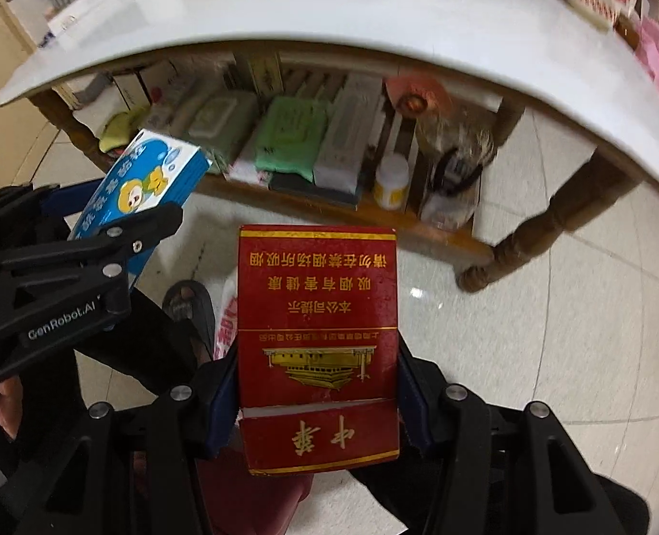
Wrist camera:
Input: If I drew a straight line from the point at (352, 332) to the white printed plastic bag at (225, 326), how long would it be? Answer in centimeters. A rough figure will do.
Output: approximately 32 cm
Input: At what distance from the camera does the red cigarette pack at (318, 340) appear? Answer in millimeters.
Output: approximately 95 mm
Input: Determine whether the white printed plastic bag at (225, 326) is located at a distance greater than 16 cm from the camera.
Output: yes
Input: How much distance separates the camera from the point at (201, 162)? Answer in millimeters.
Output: approximately 142 mm
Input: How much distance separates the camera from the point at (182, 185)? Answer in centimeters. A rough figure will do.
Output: approximately 14 cm
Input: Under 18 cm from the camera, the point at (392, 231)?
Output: yes
